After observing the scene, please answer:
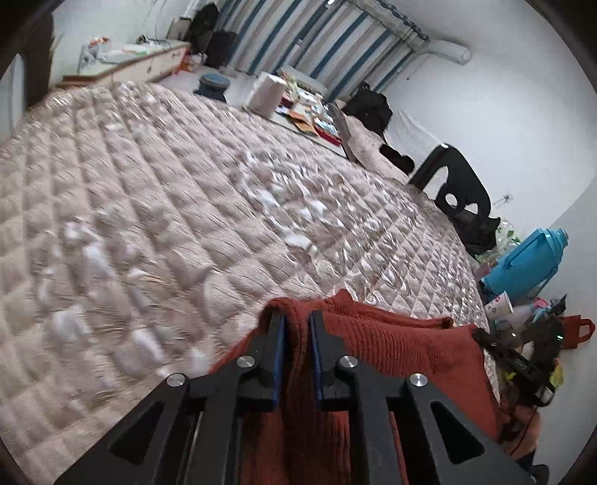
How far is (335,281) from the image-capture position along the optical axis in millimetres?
198

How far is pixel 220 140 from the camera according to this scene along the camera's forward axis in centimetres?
22.3

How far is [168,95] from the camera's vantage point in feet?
0.734

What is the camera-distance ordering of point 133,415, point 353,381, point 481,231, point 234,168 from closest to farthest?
point 133,415, point 353,381, point 234,168, point 481,231

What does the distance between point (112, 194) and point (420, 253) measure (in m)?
0.399

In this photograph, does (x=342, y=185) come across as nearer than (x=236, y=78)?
Yes

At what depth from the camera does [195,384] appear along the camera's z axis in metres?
0.065

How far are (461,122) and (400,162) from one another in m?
1.085

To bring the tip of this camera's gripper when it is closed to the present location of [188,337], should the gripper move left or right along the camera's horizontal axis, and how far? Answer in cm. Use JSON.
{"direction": "left", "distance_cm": 5.9}

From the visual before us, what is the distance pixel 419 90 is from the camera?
2.387 meters

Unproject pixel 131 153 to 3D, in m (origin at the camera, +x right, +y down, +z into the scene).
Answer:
(-0.145, -0.092, 0.151)

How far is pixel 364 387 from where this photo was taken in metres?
0.063

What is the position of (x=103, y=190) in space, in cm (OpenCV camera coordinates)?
(-14.3, -5.0, 12.2)

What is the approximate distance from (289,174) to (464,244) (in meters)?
0.699

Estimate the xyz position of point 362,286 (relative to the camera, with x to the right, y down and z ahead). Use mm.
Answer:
(65, 29, 212)

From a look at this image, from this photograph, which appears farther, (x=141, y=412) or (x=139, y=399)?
(x=139, y=399)

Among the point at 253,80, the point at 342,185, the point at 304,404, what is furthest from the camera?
the point at 253,80

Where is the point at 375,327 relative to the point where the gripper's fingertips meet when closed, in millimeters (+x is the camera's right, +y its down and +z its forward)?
(57, 15, 17)

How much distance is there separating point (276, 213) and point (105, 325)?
16.2 centimetres

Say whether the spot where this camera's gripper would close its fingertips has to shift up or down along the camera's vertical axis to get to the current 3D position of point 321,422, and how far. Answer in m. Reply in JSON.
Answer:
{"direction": "down", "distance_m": 0.044}

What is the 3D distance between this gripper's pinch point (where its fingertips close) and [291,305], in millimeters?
17

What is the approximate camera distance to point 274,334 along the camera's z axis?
0.095m

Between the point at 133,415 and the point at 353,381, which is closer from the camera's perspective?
the point at 133,415

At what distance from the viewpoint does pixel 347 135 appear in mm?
2153

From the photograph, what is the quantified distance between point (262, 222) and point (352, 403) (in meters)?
0.155

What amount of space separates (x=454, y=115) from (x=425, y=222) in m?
2.736

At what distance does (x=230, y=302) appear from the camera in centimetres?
13.9
